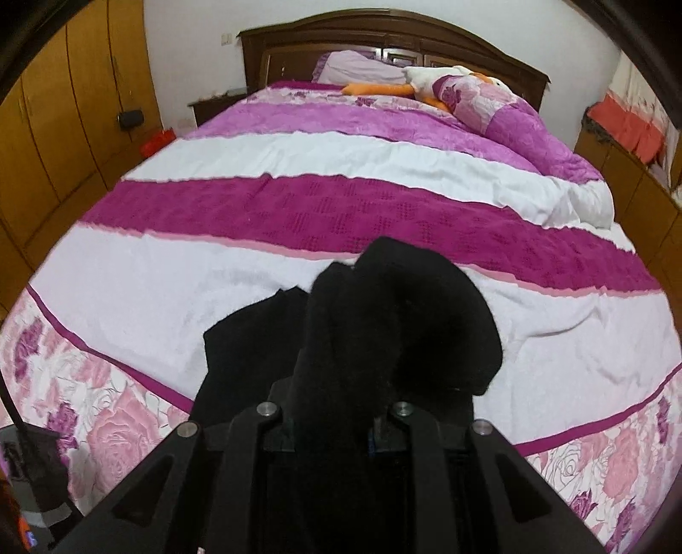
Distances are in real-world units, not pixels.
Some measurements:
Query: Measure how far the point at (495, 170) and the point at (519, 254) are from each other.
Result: Roughly 246 millimeters.
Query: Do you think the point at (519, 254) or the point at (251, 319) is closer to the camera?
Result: The point at (251, 319) is nearer the lens.
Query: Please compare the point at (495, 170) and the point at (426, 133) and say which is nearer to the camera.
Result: The point at (495, 170) is nearer.
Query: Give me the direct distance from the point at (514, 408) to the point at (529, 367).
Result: Around 53 millimeters.
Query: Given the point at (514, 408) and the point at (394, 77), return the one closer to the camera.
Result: the point at (514, 408)
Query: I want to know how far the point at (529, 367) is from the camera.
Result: Depth: 217 millimeters.
